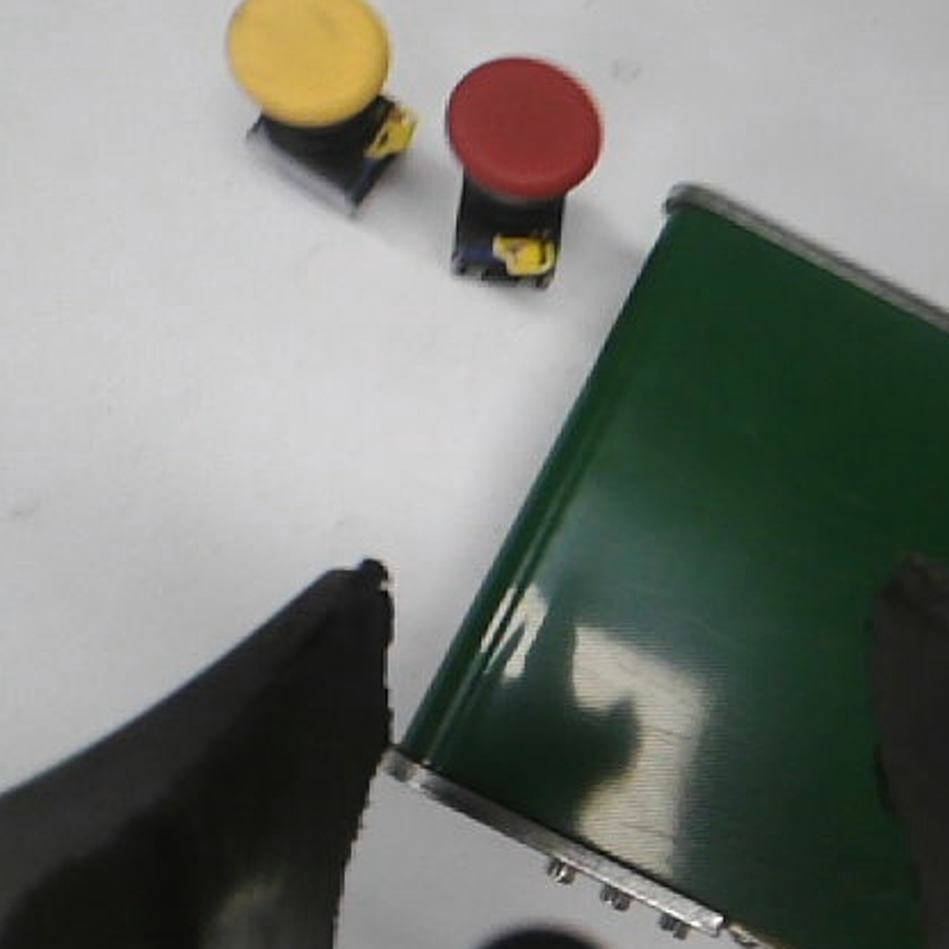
In the wrist view, how should the gripper be shifted to sit in line with the yellow button @ (309, 51)?
a: right by 0.076 m, down by 0.052 m b: left by 0.076 m, up by 0.052 m c: left by 0.076 m, down by 0.052 m d: right by 0.076 m, up by 0.052 m
b
Does pointing the jaws straight at the red button @ (523, 119) require an upward or a downward shift in the gripper camera image?
a: up b: down
a
Lateral shift needed to align the end effector with the red button @ (523, 119)?
a: left by 0.025 m b: right by 0.025 m
a
Does the TCP fall short of the yellow button @ (309, 51) after 0.14 m along its heading?
a: No b: Yes
b
How far past the fingertips, in the pointing direction, is the red button @ (523, 119)?
a: 0.031 m b: 0.101 m c: 0.181 m d: 0.056 m
c
